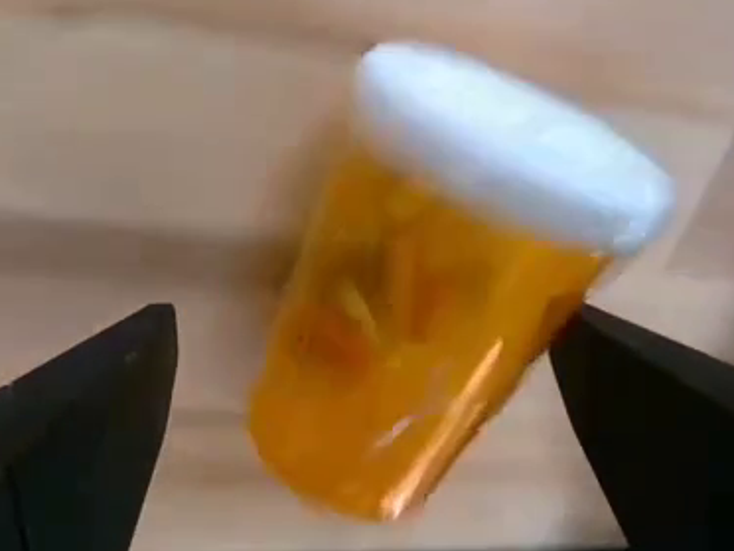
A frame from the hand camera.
How far the fingers are from the white-capped amber bottle? Reply in plain English.
About 3.1 cm straight-line.
In its own camera frame, must the tool tip rise or drop to point straight at the white cap? Reply in plain English.
Go up.
In which lateral direction, left or right, does the white cap sit relative to the gripper? Reply in plain English.
right
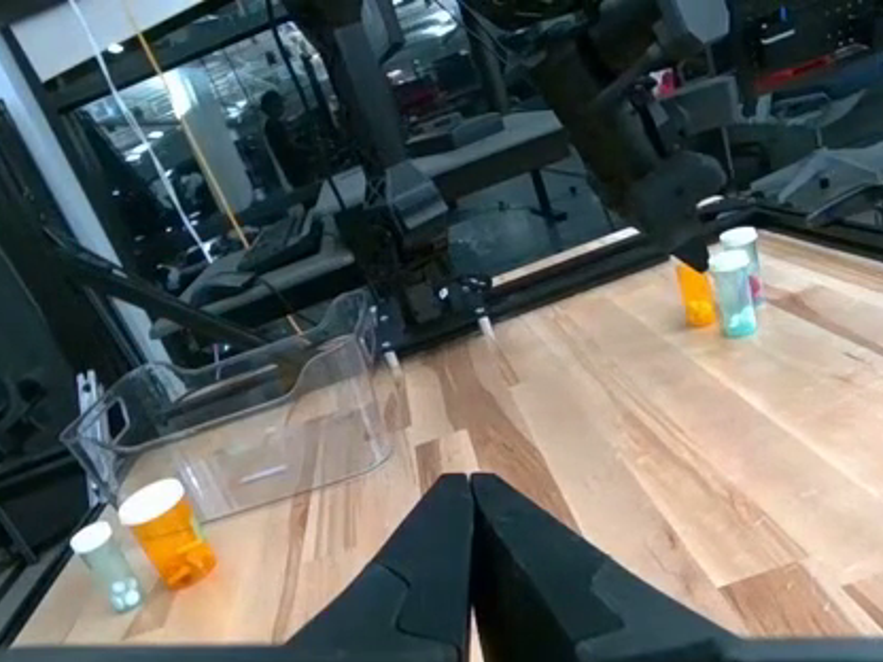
How far the fingers are from the orange bottle near 158,510? Reply in plain English.
About 39.1 cm straight-line.
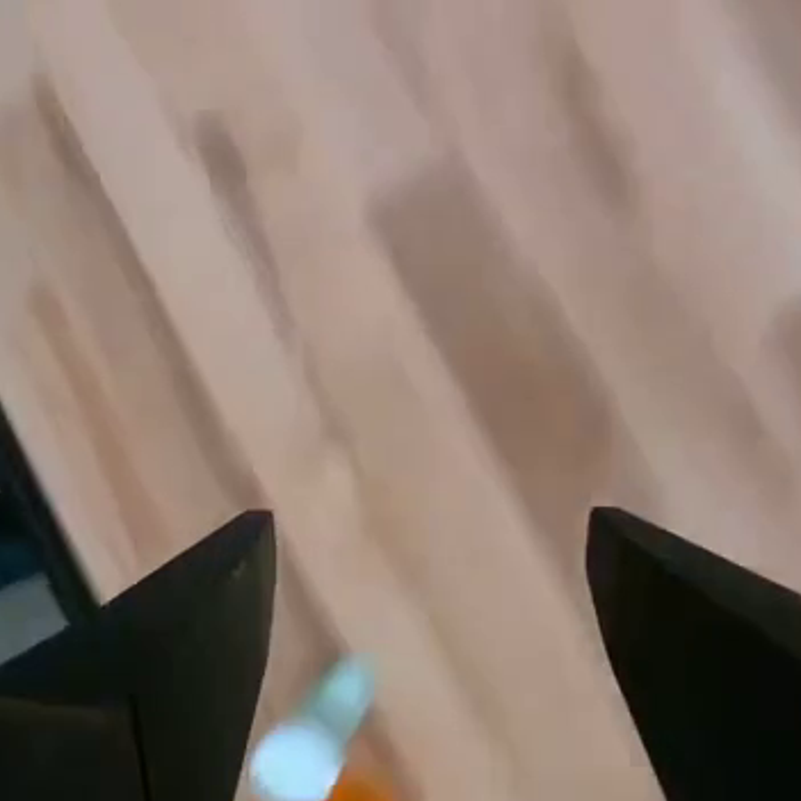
How far the fingers are from the white cap near 297,761? Reply in plain English.
About 16.5 cm straight-line.
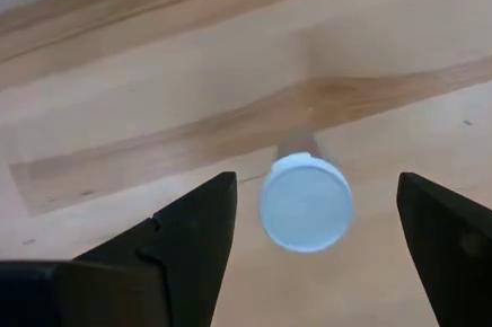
How far the fingers are from the large white cap? Reply in plain English.
About 1.4 cm straight-line.
